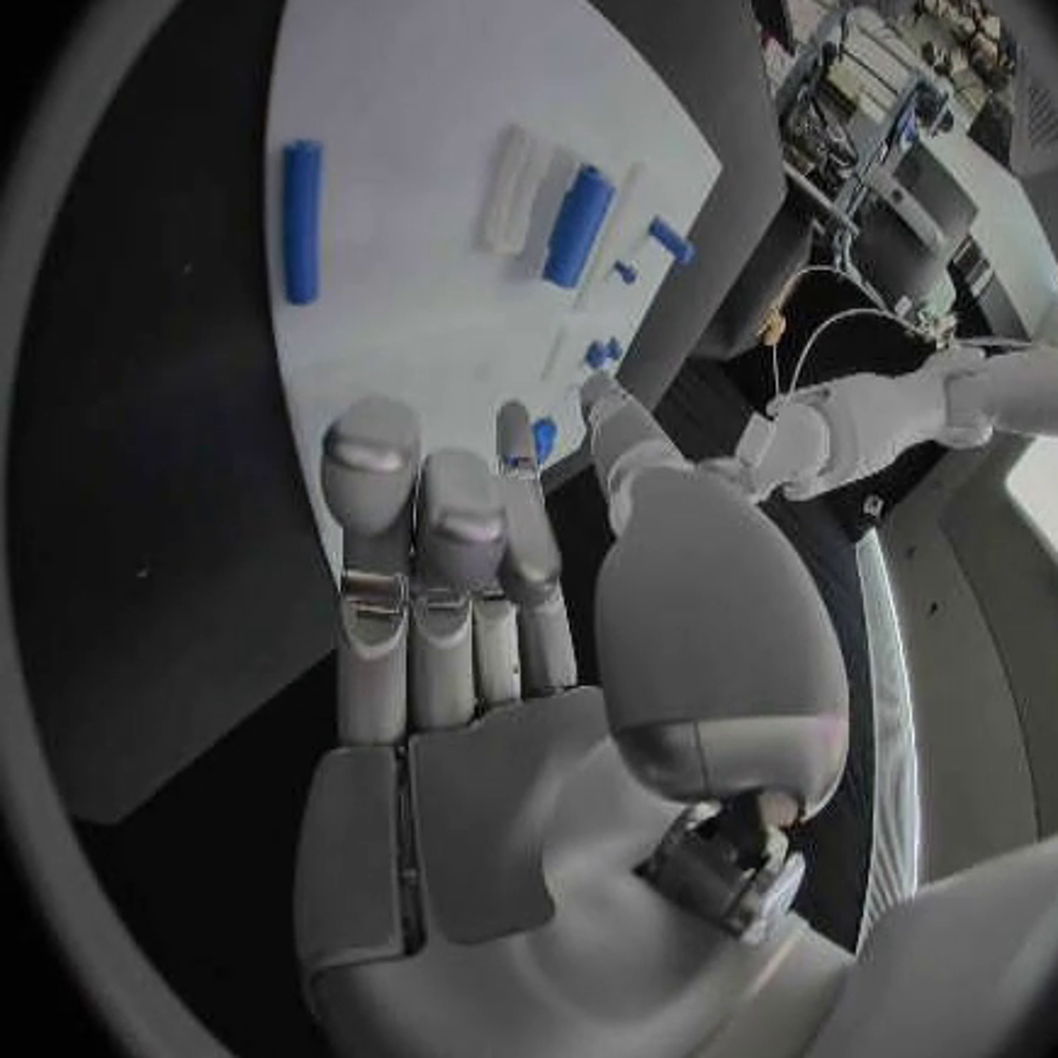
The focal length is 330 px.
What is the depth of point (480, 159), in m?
0.122
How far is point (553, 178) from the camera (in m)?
0.155
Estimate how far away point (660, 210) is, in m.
0.243
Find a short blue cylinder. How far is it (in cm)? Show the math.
Position in the image: (584, 205)
Endpoints: (553, 283), (599, 170)
Apparent span = √((599 − 553)² + (283 − 170)²) = 122 px
Actual span ≈ 6.1 cm
Distance from the camera = focal length × actual span / apparent span = 330 × 6.1 / 122 = 16.5 cm
